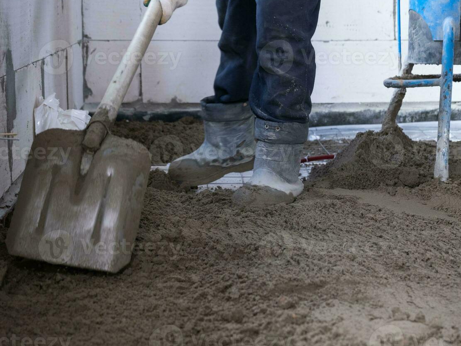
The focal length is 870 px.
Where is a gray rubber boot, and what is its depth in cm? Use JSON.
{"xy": [219, 145], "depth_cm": 320.0}
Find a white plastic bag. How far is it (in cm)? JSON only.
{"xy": [58, 116], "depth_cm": 314.1}
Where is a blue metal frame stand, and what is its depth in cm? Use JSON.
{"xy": [445, 100], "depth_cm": 306.5}
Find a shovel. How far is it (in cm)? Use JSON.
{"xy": [86, 182], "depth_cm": 244.0}
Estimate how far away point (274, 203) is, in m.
2.857
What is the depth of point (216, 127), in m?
3.202
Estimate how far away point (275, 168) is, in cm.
295.1
